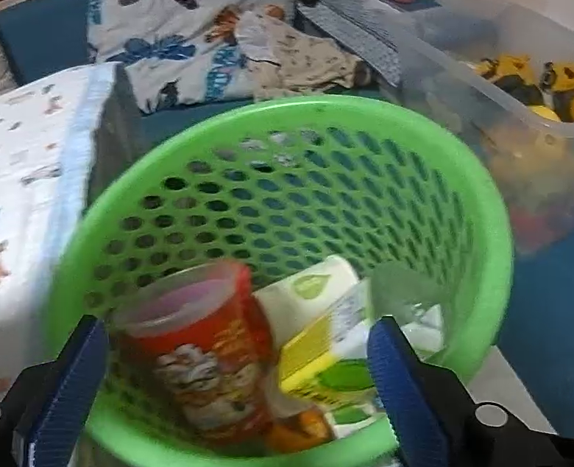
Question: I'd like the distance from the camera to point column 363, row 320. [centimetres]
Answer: About 24.0 centimetres from the camera.

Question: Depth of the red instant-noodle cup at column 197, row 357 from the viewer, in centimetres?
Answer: The depth is 26.3 centimetres.

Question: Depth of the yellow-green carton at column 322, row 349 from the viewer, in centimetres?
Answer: I'd estimate 26.5 centimetres.

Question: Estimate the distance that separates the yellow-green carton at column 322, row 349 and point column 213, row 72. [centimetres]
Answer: About 95.9 centimetres.

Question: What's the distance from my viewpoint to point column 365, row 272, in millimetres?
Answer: Its depth is about 422 millimetres.

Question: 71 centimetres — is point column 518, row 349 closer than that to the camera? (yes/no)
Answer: yes

